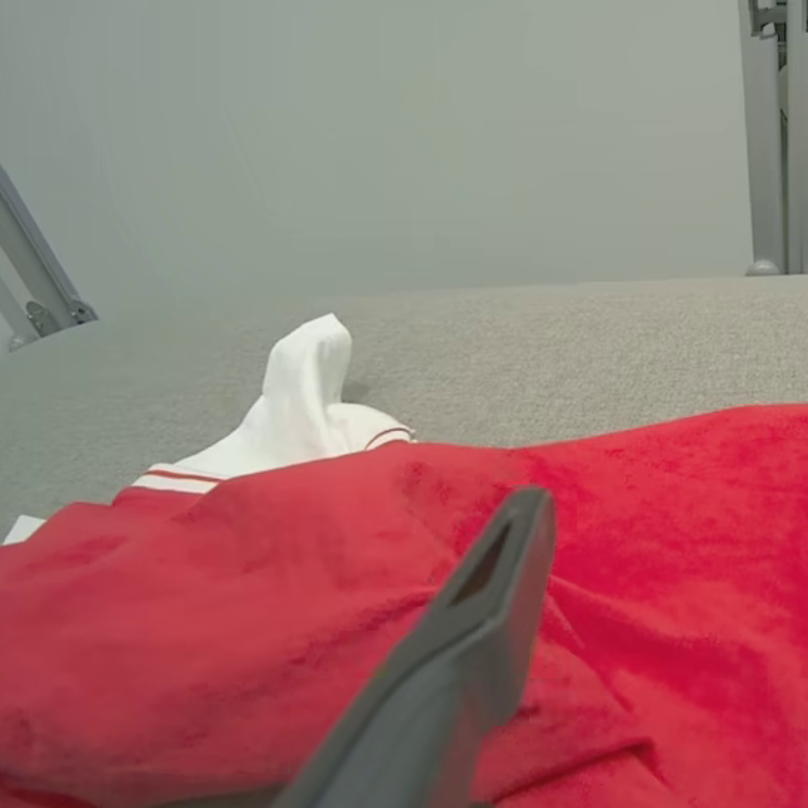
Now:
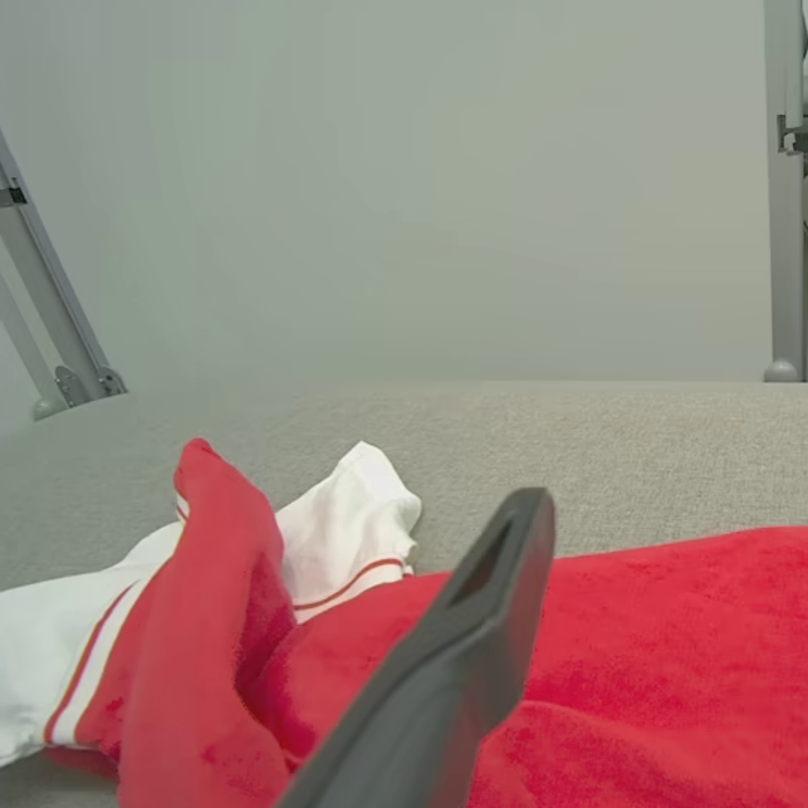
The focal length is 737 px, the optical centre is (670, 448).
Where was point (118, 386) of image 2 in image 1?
[89, 316]
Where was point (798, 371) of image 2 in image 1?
[778, 265]
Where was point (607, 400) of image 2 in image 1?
[582, 298]
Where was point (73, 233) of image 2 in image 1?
[27, 159]
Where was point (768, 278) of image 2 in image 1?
[746, 172]
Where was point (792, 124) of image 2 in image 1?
[764, 5]
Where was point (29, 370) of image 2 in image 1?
out of view
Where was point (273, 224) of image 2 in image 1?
[232, 138]
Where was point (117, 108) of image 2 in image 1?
[56, 21]
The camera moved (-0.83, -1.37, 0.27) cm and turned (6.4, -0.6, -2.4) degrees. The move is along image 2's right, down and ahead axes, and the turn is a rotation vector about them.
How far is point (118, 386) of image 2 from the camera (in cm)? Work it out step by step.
Match in image 1: (89, 316)
Lens distortion: too large to triangulate
Estimated depth ~ 106.5 cm
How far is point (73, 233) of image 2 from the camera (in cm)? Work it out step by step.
Match in image 1: (27, 159)
Lens distortion: too large to triangulate
Estimated depth ~ 95.2 cm
